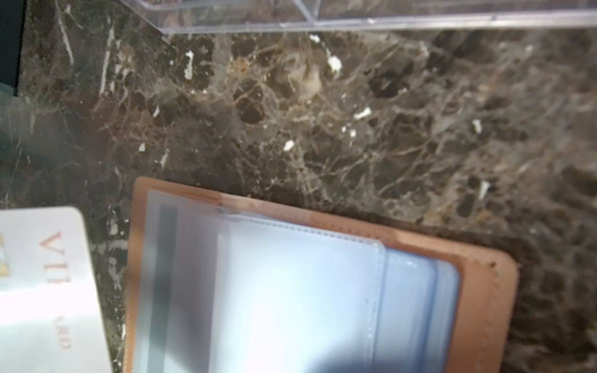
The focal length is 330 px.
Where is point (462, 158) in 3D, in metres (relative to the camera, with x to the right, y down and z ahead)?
(0.042, -0.006, 0.086)

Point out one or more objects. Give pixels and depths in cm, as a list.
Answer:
- whitish credit card (24,329): 8.7 cm
- tan card holder (485,329): 7.3 cm

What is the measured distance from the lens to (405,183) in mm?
94

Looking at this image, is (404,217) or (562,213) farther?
(404,217)

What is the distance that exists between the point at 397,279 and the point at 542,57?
0.192ft

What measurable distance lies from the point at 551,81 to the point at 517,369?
0.204 ft

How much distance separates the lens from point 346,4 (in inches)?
4.36

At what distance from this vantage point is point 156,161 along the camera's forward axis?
171mm

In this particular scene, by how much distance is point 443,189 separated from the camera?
8.8 cm

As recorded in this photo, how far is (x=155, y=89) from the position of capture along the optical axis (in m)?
0.177

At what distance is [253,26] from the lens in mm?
135

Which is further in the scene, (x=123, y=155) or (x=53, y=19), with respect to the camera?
(x=53, y=19)

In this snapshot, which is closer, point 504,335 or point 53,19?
point 504,335

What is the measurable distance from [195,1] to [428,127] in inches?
4.80

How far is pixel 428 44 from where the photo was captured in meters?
0.095

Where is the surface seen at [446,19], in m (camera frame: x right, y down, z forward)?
(0.039, -0.040, 0.092)

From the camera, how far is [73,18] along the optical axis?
0.249 m

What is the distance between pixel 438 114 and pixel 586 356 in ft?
0.202
